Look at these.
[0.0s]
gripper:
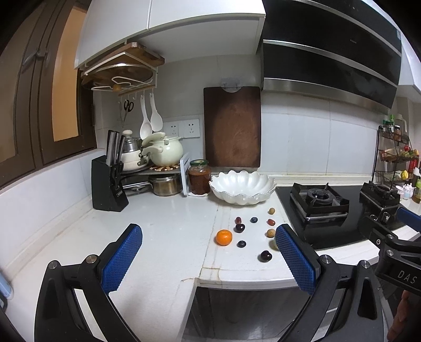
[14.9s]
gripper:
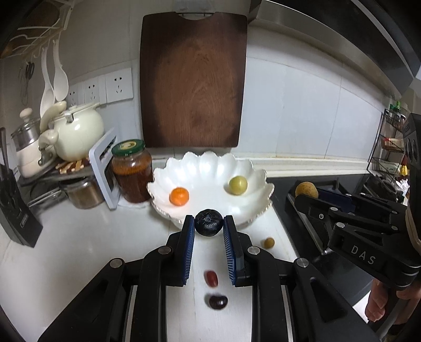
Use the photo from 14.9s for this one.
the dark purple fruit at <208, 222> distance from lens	5 inches.
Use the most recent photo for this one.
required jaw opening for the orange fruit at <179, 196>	2 inches.
